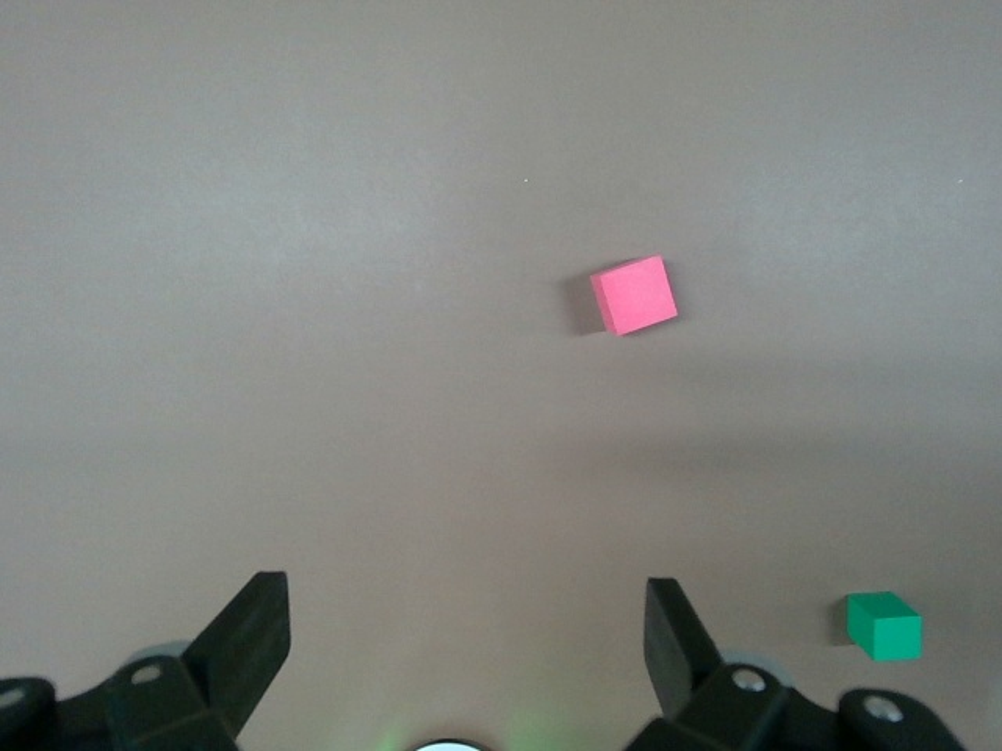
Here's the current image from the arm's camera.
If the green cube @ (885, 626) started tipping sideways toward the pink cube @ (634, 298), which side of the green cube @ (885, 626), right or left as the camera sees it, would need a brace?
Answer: Left
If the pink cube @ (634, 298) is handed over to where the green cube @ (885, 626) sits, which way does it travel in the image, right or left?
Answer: Right
